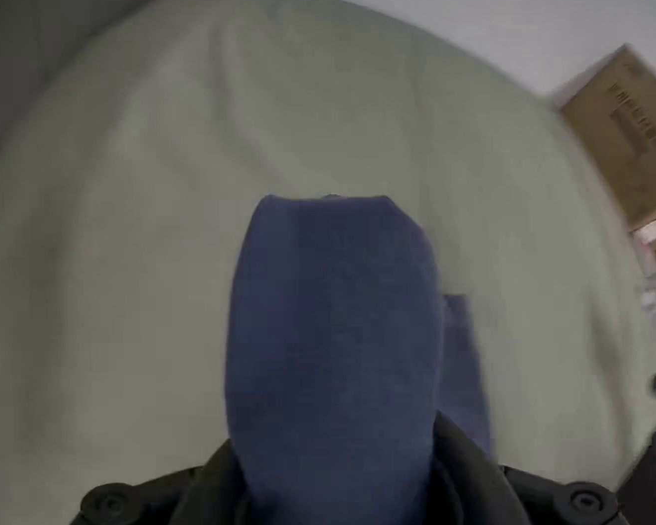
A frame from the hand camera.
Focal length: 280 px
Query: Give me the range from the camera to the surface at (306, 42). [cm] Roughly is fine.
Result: 39
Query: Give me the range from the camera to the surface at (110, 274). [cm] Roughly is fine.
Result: 18
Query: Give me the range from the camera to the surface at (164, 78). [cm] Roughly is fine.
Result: 28
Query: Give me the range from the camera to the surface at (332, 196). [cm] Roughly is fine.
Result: 26
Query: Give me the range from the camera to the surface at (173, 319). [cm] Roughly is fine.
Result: 18
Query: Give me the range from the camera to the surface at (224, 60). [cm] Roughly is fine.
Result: 32
